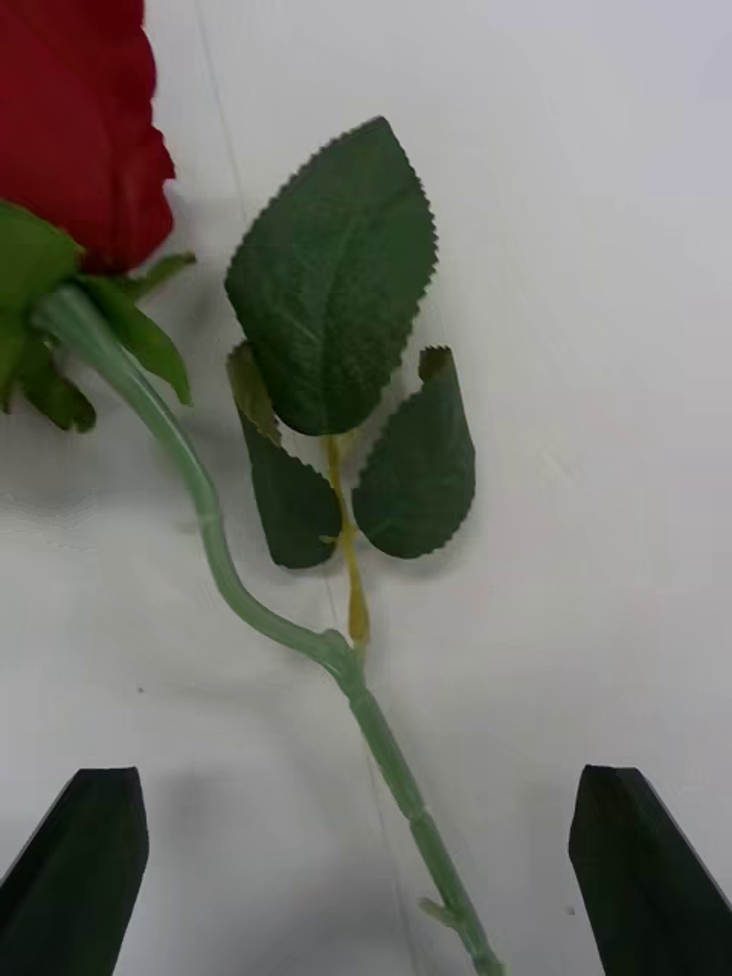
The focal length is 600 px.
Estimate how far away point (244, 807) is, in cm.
13.0
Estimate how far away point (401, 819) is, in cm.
13.8
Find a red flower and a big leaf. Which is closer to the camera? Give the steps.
Red flower: pixel (77, 130), depth ≈ 9.0 cm
Big leaf: pixel (334, 282), depth ≈ 11.6 cm
Depths: 9.0 < 11.6
Answer: red flower
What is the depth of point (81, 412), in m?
0.126
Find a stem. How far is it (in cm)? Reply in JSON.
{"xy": [67, 313], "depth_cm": 10.0}
